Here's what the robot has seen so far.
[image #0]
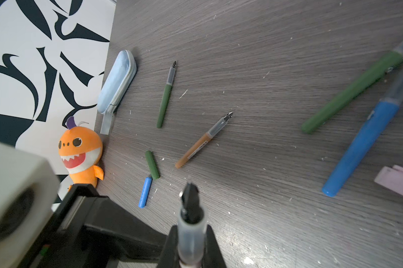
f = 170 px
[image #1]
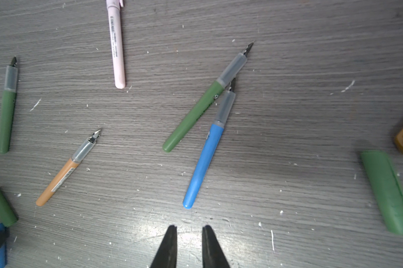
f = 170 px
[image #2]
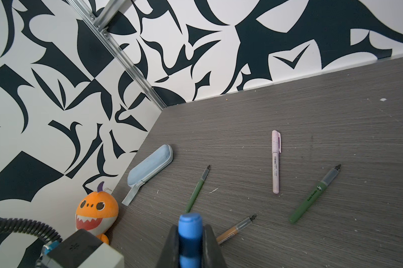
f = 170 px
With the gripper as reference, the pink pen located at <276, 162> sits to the right.
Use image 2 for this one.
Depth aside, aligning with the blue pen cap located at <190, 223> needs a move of 0.2 cm left and 1.4 cm up.
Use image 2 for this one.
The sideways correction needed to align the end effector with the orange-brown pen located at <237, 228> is 8.0 cm right.
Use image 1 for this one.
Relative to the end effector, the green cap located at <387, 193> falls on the right.
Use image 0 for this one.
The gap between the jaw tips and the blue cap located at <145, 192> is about 25.5 cm.
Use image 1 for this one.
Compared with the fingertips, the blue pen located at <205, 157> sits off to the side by 1.1 cm right.
